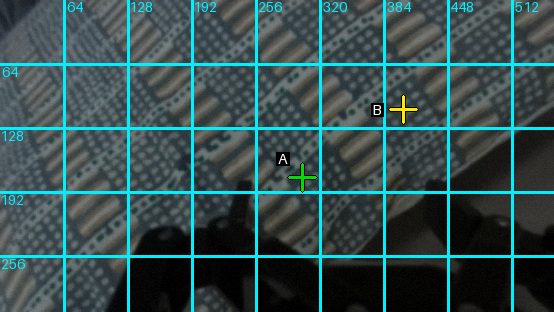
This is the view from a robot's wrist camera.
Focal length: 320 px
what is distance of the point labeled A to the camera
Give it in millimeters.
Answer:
229
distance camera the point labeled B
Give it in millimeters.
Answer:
230
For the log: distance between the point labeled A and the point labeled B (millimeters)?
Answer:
88
